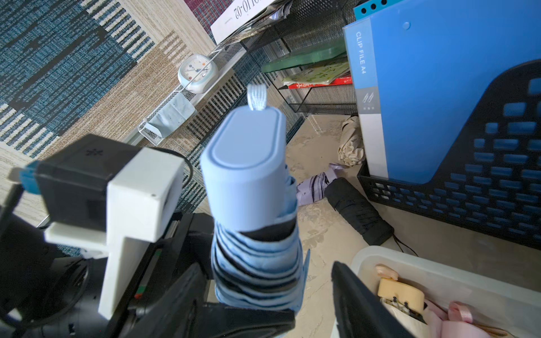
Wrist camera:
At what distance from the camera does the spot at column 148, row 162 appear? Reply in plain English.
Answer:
Approximately 3.7 in.
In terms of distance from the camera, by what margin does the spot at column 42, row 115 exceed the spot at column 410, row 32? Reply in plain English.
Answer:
Approximately 8.5 in.
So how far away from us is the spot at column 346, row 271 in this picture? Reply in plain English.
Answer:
3.3 in from the camera.
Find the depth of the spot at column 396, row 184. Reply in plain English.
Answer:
It's about 13.2 in away.
